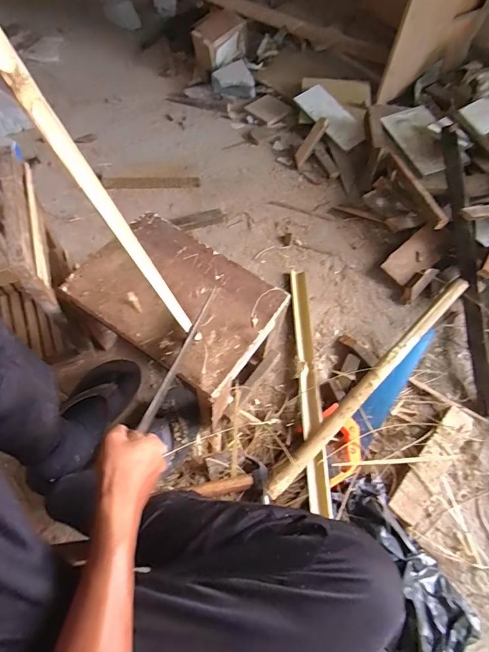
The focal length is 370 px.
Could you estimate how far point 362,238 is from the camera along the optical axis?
1.003 m

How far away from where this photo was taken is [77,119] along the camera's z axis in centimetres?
122.8

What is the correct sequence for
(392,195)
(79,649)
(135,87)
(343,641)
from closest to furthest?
(79,649) → (343,641) → (392,195) → (135,87)

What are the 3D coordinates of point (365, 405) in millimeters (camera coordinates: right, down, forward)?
(249, 163, 766)

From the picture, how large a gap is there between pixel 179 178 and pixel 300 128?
0.458 meters

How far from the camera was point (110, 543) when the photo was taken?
362mm

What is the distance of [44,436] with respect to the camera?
1.738ft

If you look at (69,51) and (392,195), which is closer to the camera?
(392,195)

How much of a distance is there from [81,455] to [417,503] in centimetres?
60.7

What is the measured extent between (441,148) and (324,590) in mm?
1100

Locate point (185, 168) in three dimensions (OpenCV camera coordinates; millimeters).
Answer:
(-168, -445, 1055)

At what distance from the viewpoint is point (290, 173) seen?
1130 millimetres

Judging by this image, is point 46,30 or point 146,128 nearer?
point 146,128

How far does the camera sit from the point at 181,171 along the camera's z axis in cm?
105.0

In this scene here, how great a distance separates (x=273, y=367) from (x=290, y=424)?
120 millimetres

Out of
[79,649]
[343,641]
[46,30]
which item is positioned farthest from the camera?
[46,30]

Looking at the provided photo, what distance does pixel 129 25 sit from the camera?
1533mm

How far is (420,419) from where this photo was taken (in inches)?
31.33

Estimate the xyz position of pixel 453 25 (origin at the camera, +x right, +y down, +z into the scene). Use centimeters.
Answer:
(70.9, -101.6, 126.3)

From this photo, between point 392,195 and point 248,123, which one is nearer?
point 392,195

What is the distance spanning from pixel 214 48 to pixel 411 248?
3.190 feet

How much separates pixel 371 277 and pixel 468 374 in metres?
0.317

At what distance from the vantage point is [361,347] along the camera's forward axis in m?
0.835
